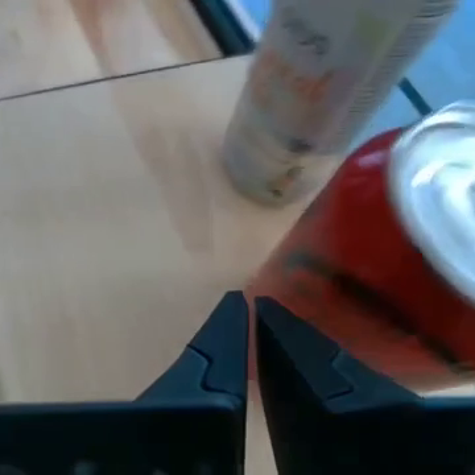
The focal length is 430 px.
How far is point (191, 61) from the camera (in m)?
0.326
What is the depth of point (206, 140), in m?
0.237
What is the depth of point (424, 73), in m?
1.773
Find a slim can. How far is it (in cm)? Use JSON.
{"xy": [338, 48], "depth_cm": 13.4}
